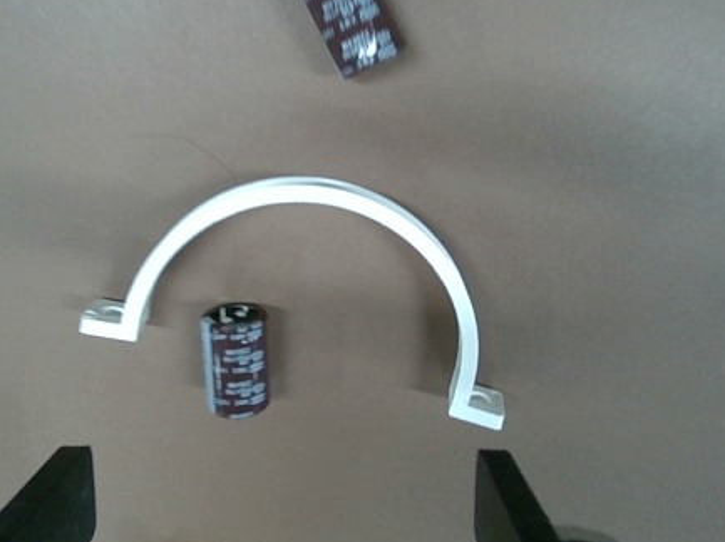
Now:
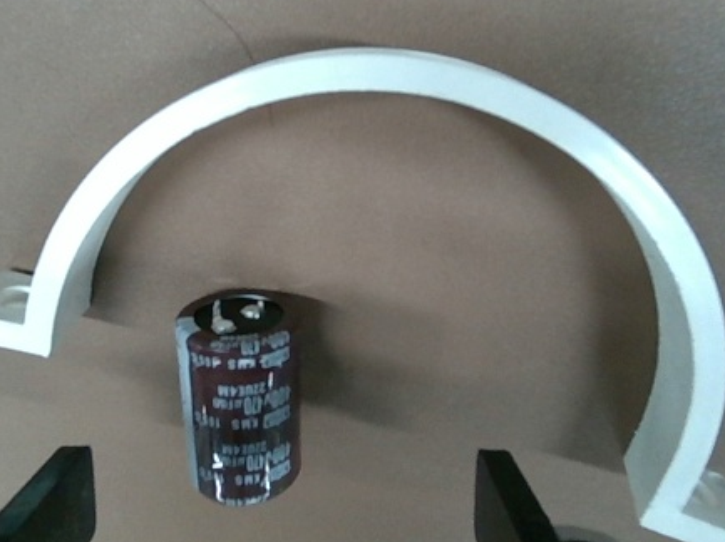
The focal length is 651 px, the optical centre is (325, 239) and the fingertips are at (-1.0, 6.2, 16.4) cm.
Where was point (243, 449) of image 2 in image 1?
[239, 384]
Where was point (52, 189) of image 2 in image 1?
[129, 253]
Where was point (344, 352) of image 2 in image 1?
[292, 333]
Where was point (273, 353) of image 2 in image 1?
[254, 331]
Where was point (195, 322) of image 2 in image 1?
[211, 318]
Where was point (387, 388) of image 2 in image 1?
[317, 353]
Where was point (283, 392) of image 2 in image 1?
[260, 353]
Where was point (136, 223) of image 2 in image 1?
[175, 269]
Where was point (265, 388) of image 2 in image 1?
[250, 351]
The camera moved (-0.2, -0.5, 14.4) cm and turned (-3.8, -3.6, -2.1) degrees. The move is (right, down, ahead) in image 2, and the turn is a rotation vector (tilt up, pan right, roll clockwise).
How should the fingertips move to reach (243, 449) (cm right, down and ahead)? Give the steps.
Same point in image 1: (239, 384)
Lens distortion: small
With the camera's turn undone = (239, 384) rotated by (3.8, 3.6, 2.1) degrees = (277, 336)
Shift in y = 336 - 449 = -113 px
Pixels from centre = 336 - 239 = 97 px
Depth = (focal length · move down - pixels from centre · move ahead) / shift = (651 · (-0.5) - 97 · 14.4) / (-113) = (-325.5 - 1396.8) / (-113) = -1722.3 / (-113) = 15.2 cm
Right of the camera = (x - centre x) · depth / focal length = (243 - 325) · 15.2 / 651 = -1.9 cm
Down from the camera = (y - centre y) · depth / focal length = (449 - 239) · 15.2 / 651 = 4.9 cm
Offset = (right, down, depth) - fingertips = (-1.9, 4.9, 15.2) - (-1.0, 6.2, 16.4) = (-0.9, -1.3, -1.2) cm
Between the fingers? maybe
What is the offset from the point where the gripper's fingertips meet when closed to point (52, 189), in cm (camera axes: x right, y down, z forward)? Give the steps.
Same point in image 1: (129, 253)
Lens distortion: small
With the camera's turn undone = (129, 253) rotated by (3.8, 3.6, 2.1) degrees = (173, 204)
Shift in x = 173 - 52 = 121 px
Pixels from centre = 173 - 325 = -152 px
Depth = (focal length · move right - pixels from centre · move ahead) / shift = (651 · (-0.2) - (-152) · 14.4) / 121 = (-130.2 - (-2188.8)) / 121 = 2058.6 / 121 = 17.0 cm
Right of the camera = (x - centre x) · depth / focal length = (52 - 325) · 17.0 / 651 = -7.1 cm
Down from the camera = (y - centre y) · depth / focal length = (189 - 239) · 17.0 / 651 = -1.3 cm
Offset = (right, down, depth) - fingertips = (-7.1, -1.3, 17.0) - (-1.0, 6.2, 16.4) = (-6.1, -7.5, 0.6) cm
Between the fingers? no
